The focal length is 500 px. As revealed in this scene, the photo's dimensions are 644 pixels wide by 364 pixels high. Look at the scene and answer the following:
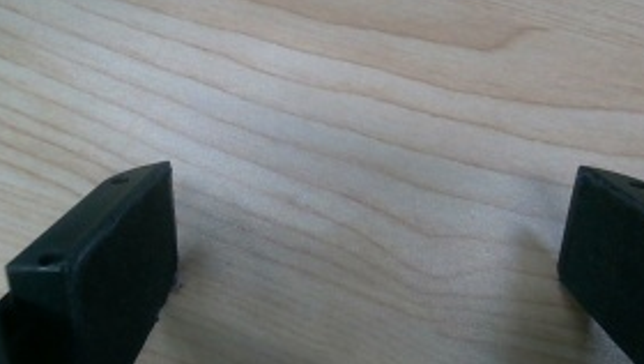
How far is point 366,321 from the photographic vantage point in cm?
9.8

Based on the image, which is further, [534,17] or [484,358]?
[534,17]

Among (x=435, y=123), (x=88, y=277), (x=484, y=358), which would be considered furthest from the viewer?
(x=435, y=123)

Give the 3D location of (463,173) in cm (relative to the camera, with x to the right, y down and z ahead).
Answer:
(3.2, -0.2, 11.2)

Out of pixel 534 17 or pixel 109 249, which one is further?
pixel 534 17

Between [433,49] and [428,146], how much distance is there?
0.029 meters

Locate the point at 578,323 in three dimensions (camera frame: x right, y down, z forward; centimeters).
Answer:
(5.0, 2.7, 9.8)

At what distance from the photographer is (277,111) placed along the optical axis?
120 mm

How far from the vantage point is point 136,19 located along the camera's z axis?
133 millimetres

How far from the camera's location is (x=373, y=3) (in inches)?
5.32

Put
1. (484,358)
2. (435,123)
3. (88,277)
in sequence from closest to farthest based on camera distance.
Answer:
(88,277) → (484,358) → (435,123)

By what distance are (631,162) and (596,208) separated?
0.141ft

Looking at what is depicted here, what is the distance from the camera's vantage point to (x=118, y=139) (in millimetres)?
116

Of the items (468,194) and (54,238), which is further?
(468,194)

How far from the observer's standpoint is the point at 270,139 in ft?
0.381

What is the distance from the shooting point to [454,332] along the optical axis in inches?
3.81

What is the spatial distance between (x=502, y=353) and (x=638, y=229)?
3.6 centimetres

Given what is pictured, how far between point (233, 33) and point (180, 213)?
0.168ft

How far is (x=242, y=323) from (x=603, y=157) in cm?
8.8

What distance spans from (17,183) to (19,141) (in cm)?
1.1

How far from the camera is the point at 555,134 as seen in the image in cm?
11.7

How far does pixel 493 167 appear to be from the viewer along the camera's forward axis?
4.44 inches

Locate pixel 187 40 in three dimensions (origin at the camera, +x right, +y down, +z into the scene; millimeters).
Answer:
(-35, -37, 130)
